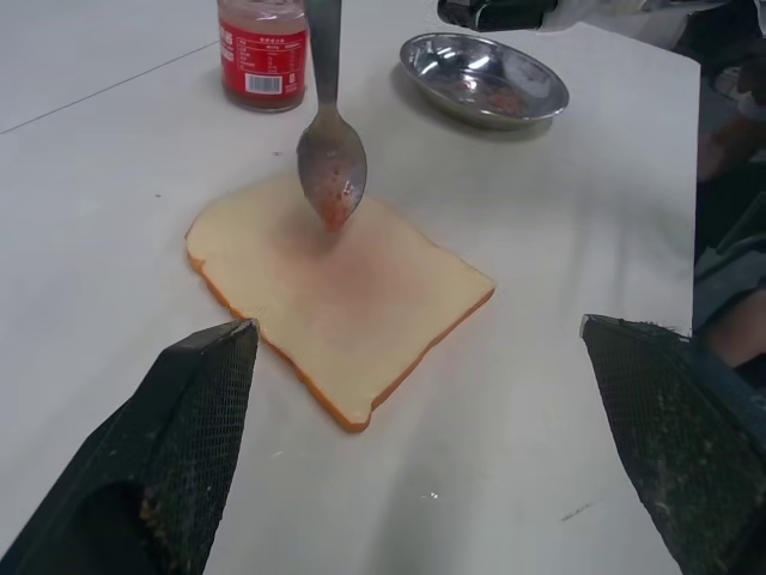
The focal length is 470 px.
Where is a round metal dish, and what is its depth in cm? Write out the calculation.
Location: (480, 80)
Opposite edges: (401, 50), (560, 111)
Span in pixels = √((560 - 401)² + (111 - 50)²) = 170 px
Physical span ≈ 13.6 cm
Distance = focal length · physical span / span in pixels = 470 · 13.6 / 170 = 37.6 cm
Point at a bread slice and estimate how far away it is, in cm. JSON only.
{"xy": [352, 304], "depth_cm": 22.4}
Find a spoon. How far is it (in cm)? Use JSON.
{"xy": [330, 150], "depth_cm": 20.3}
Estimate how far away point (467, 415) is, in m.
0.203
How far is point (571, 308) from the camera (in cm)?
25.6
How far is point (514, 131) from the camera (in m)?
0.374
